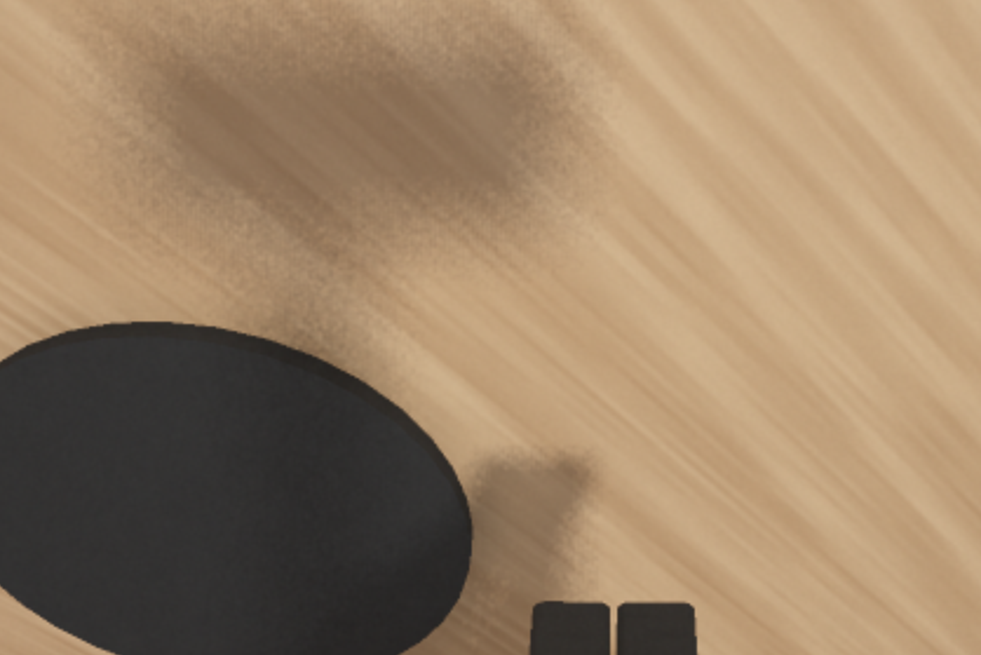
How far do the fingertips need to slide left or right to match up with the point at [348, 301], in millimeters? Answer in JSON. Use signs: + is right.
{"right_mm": -45}
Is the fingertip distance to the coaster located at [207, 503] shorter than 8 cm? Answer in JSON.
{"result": false}
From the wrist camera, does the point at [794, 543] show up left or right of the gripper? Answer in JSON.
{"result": "right"}
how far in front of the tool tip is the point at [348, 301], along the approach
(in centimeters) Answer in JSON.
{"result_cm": 6.1}
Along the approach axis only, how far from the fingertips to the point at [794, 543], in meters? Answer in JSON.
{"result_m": 0.060}
